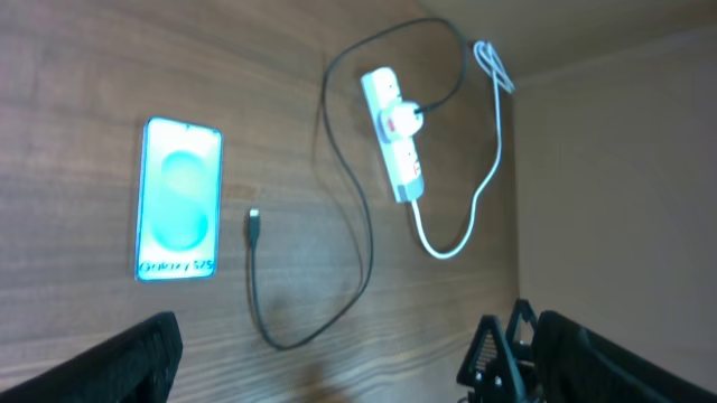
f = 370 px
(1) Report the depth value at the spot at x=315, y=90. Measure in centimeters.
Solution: 47.4
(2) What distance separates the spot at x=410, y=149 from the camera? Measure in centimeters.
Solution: 57.9
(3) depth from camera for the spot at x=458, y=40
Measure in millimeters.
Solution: 774
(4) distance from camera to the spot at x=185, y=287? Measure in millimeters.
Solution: 341
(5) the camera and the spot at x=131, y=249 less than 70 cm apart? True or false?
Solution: true
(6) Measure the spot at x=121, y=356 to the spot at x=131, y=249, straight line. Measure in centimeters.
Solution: 28.2
